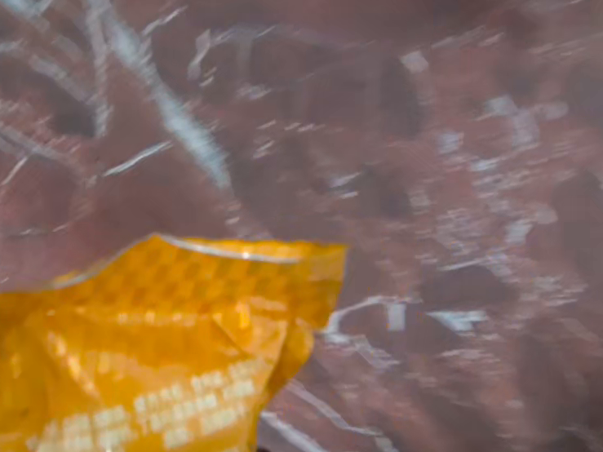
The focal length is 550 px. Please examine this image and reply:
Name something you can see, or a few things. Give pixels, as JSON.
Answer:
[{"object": "crumpled orange cookie packet", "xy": [118, 378]}]

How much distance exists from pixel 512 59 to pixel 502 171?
37 millimetres

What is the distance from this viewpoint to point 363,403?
194 millimetres

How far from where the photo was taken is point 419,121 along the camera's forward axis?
19.9cm

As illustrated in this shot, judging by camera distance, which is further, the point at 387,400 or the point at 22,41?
the point at 387,400

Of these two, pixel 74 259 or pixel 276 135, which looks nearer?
pixel 74 259

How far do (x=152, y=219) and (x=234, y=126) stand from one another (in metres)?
0.039

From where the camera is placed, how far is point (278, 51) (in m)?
0.182

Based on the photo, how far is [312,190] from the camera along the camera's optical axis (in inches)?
7.37

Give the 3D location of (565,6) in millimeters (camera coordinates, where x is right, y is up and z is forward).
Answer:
(90, 75, 216)

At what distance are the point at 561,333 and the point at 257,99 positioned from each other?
5.00 inches

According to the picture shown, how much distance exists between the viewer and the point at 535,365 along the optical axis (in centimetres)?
21.4

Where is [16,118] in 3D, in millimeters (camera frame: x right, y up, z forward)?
(-89, 31, 155)

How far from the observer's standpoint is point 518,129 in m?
0.211

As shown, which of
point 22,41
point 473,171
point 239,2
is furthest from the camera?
point 473,171

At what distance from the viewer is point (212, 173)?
176mm

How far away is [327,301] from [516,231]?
0.434 ft

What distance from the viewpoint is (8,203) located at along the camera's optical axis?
15.5 cm
